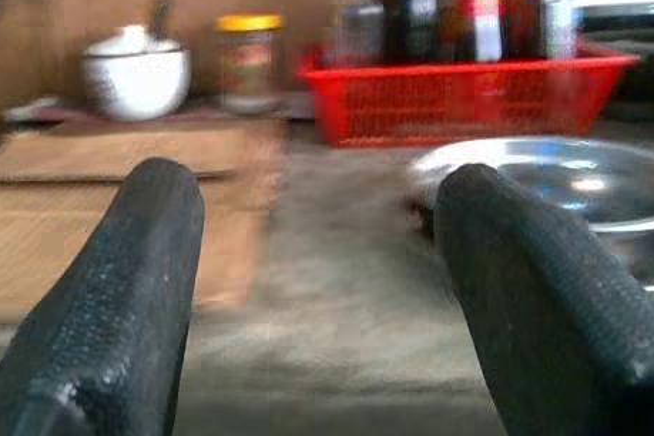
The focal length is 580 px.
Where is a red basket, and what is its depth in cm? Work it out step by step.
Location: (416, 104)
Edge pixels: (316, 98), (611, 92)
Size in pixels = sqrt((611 - 316)^2 + (98 - 92)^2) = 295 px
Actual size: about 27.2 cm
Distance = focal length * actual size / size in pixels = 580 * 27.2 / 295 = 53.5 cm
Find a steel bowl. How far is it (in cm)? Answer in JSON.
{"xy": [629, 190], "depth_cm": 35.4}
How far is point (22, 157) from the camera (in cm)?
54.7
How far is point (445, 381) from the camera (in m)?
0.250
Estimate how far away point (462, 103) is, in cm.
55.2
